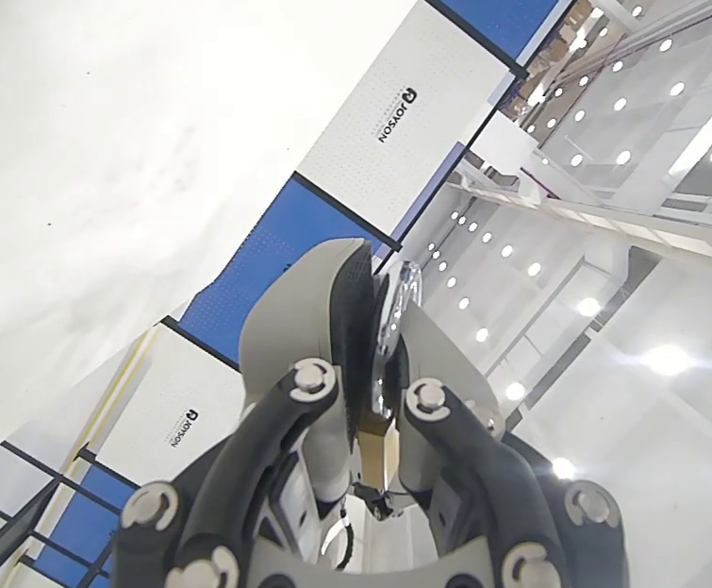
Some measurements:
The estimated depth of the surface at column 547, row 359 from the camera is 10.09 m.
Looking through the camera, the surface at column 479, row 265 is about 11.91 m away.
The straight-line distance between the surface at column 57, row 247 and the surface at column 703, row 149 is 10.08 m.
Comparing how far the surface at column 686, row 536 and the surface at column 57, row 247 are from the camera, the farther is the surface at column 686, row 536.
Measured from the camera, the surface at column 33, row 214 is 0.19 m away.
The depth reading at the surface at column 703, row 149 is 7.54 m.
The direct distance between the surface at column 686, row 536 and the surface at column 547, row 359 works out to 4.42 m.
